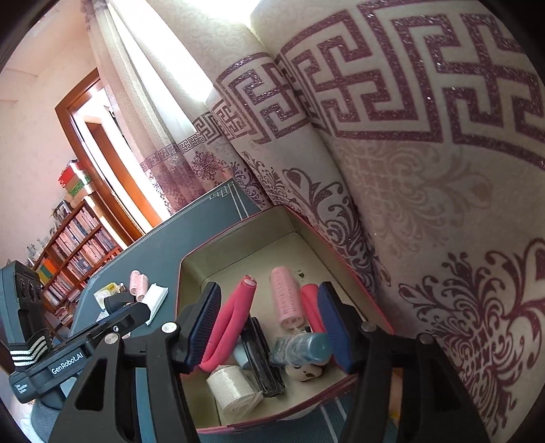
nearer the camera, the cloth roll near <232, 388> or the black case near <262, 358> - the cloth roll
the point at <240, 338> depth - 0.198m
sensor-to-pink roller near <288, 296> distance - 0.206m
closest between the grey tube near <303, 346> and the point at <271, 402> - the grey tube near <303, 346>
